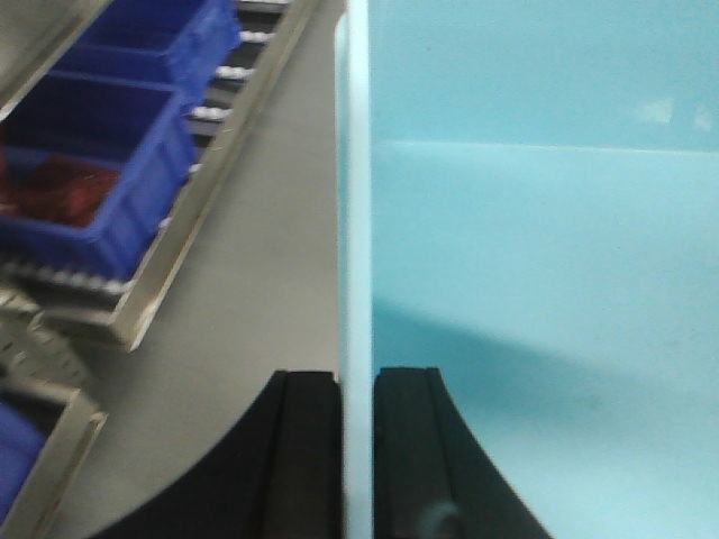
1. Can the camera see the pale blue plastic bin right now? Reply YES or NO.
YES
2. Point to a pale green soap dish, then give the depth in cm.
I can't answer that: there isn't a pale green soap dish in the photo.
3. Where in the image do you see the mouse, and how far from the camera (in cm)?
No mouse in view, so I can't say.
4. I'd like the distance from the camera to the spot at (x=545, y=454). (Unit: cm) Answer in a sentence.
It's 20 cm away.
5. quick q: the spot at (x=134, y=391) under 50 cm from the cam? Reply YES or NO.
NO
